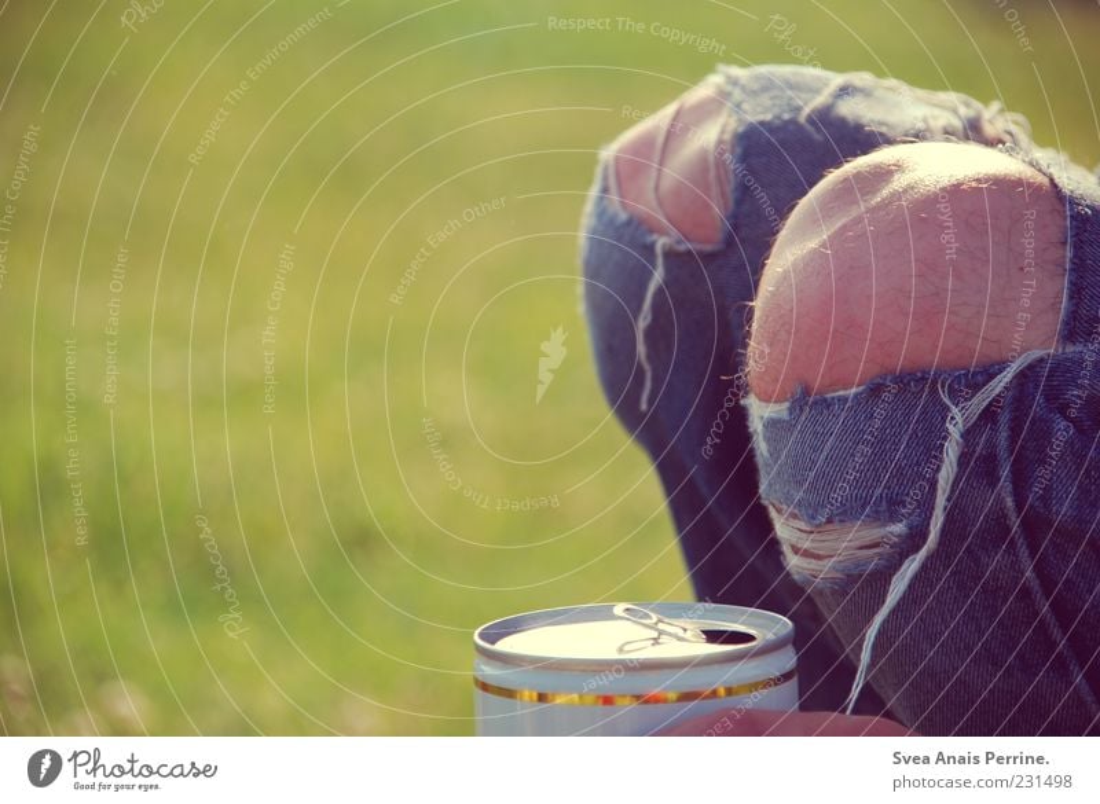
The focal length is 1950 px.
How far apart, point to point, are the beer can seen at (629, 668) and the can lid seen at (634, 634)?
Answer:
1.1 inches
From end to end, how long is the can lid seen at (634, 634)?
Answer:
2.7 inches
